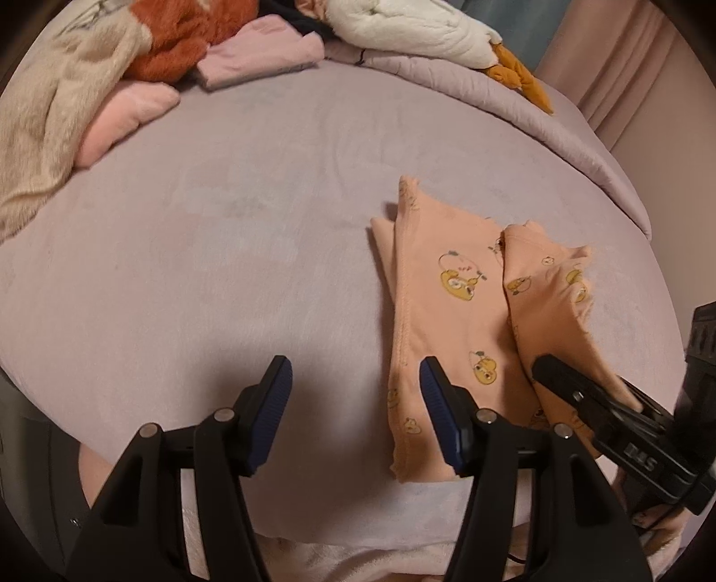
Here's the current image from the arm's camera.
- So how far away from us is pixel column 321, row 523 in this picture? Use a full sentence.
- The distance from the camera to pixel column 321, row 523 is 12.0 cm.
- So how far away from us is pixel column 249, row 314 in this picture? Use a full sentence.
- The distance from the camera to pixel column 249, row 314 is 17.5 cm.
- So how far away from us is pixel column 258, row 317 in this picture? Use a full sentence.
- The distance from the camera to pixel column 258, row 317 is 17.5 cm.
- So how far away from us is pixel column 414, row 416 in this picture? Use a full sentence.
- The distance from the camera to pixel column 414, row 416 is 14.9 cm.
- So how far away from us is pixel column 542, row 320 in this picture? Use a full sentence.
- The distance from the camera to pixel column 542, row 320 is 17.1 cm.
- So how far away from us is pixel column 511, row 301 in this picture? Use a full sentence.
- The distance from the camera to pixel column 511, row 301 is 20.9 cm.
